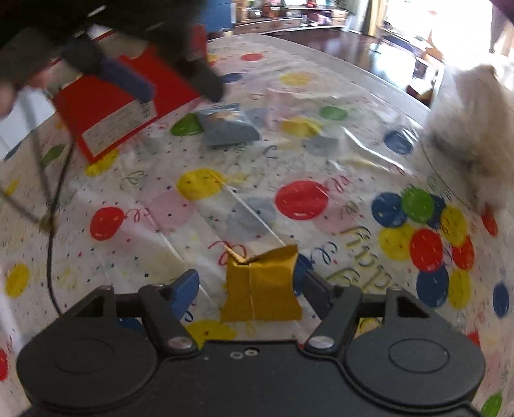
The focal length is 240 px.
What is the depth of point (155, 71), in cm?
23.1
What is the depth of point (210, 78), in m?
0.120
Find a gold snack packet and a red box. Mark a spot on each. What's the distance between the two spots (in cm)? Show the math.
Gold snack packet: pixel (261, 285), depth ≈ 15.3 cm
Red box: pixel (122, 103), depth ≈ 22.7 cm
Difference in the image plane ≈ 23.8 cm
Depth difference = 22.7 - 15.3 = 7.4 cm
Distance = √(difference in the image plane² + depth difference²) = √(23.8² + 7.4²) = 24.9 cm
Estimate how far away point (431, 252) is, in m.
0.184
